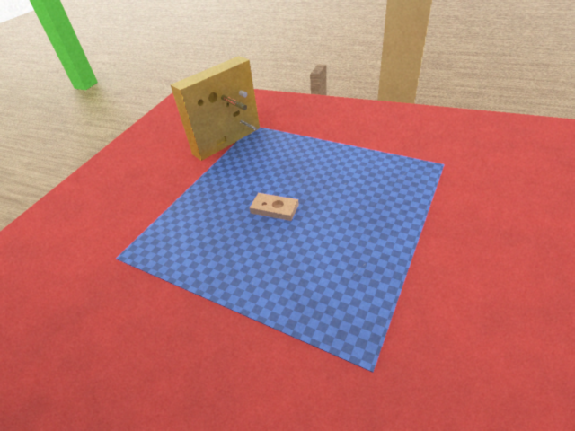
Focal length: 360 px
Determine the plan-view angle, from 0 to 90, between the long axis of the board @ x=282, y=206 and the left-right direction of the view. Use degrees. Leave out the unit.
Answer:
19
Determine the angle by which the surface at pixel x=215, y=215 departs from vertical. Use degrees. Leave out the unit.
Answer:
90
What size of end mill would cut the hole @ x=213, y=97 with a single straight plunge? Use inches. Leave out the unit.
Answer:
0.8
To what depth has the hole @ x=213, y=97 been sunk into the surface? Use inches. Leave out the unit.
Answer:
0.5
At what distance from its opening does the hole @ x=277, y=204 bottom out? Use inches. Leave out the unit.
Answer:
0.4
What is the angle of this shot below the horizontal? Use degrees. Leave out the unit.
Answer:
44
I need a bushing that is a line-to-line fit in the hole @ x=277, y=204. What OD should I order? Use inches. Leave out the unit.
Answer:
0.8
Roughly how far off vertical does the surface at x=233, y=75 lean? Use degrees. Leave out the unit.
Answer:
0
